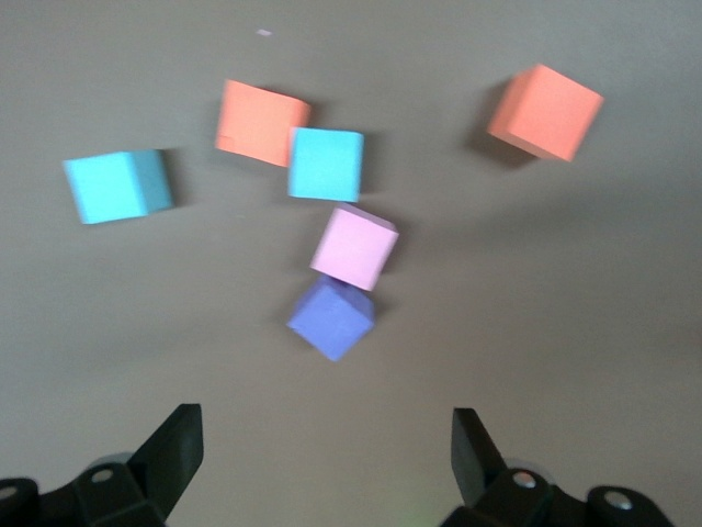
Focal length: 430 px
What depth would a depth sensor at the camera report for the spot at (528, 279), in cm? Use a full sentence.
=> The camera sees the spot at (528, 279) at a depth of 47.4cm.
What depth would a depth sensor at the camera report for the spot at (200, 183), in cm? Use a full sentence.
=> The camera sees the spot at (200, 183) at a depth of 44.8cm.
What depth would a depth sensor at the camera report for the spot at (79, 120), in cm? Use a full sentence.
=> The camera sees the spot at (79, 120) at a depth of 43.0cm.
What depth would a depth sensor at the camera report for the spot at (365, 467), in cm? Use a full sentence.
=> The camera sees the spot at (365, 467) at a depth of 55.0cm.
